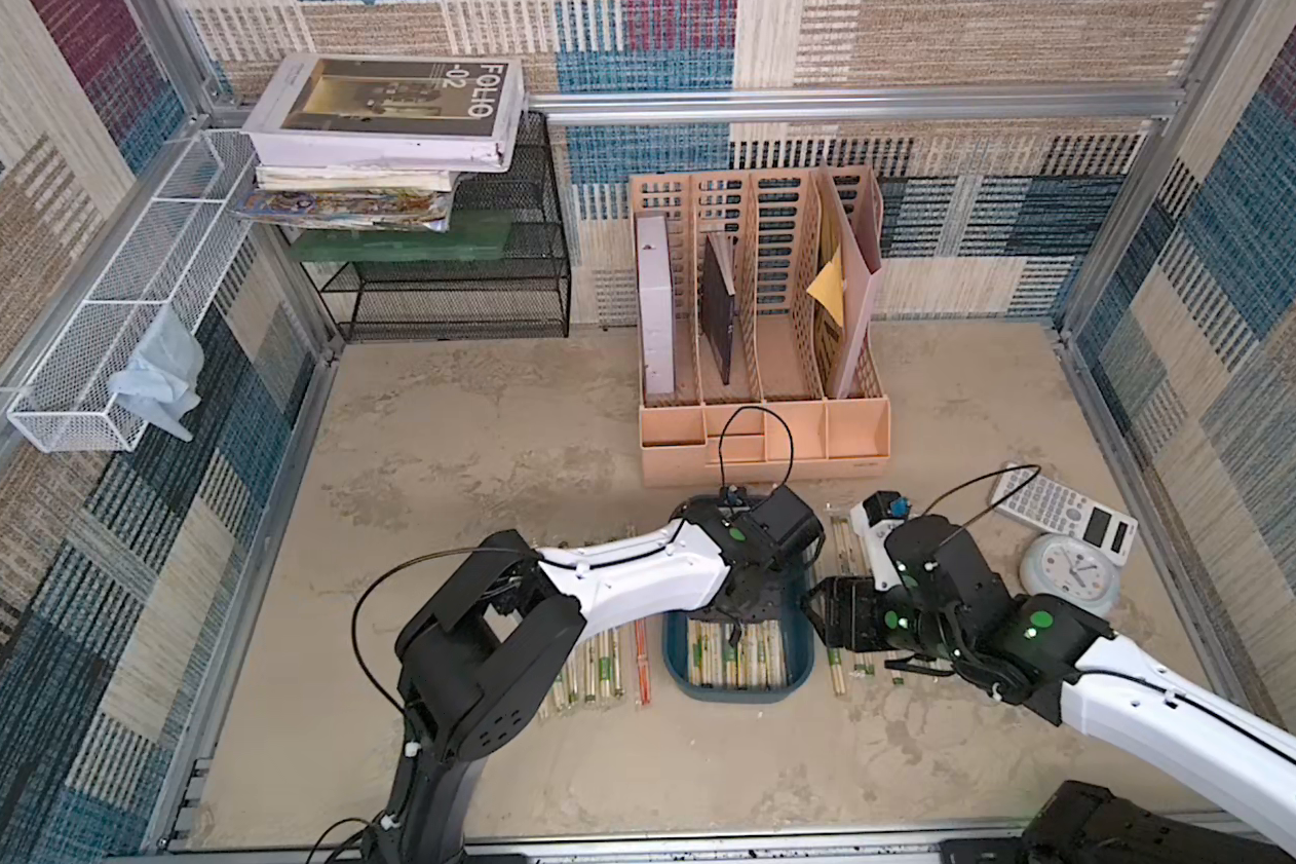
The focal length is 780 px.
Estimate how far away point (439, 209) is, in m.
0.821
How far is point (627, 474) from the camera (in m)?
1.052
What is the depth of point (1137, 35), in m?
0.922
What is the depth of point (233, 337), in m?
1.031
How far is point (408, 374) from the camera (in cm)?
119.2
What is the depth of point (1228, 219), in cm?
92.1
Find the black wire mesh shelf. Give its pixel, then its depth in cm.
(526, 295), 122.1 cm
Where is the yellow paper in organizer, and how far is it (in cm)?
(827, 288), 90.3 cm
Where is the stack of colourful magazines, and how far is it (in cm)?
(345, 198), 84.3 cm
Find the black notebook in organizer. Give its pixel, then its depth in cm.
(718, 294), 103.6 cm
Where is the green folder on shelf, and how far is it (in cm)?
(460, 242), 96.4 cm
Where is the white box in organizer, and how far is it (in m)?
(653, 234), 1.058 m
